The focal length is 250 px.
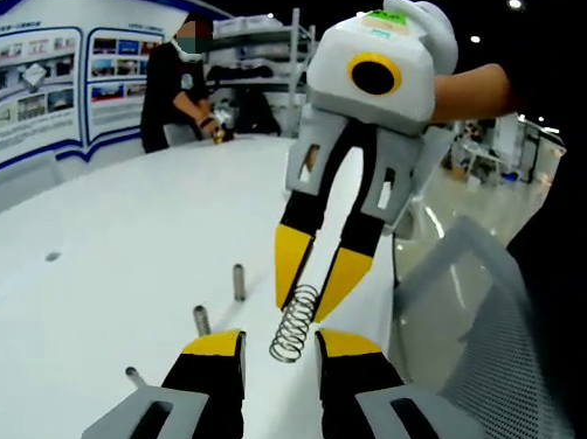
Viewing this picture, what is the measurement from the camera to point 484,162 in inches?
149.02

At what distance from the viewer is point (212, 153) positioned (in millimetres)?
1163

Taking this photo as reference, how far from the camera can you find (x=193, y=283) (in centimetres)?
34.6

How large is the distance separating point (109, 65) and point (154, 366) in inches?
99.21

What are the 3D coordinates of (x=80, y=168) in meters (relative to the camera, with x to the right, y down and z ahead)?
(-1.879, -0.448, 1.561)

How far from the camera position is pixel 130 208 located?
0.546 meters

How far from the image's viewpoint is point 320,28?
141.07 inches

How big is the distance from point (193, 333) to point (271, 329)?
9.8 cm

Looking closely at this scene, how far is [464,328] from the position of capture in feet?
0.700

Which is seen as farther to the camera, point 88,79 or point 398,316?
point 88,79

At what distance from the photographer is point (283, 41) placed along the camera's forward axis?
7.243 feet

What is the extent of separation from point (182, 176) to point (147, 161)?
35.5 cm

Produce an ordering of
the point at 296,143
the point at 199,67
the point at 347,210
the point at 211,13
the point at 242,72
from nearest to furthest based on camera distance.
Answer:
the point at 296,143 → the point at 347,210 → the point at 199,67 → the point at 242,72 → the point at 211,13

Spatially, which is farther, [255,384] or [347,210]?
[347,210]

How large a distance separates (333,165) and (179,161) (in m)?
1.012

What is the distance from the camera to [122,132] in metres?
1.908

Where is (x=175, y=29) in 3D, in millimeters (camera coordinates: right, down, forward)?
(-1313, -2206, 2000)
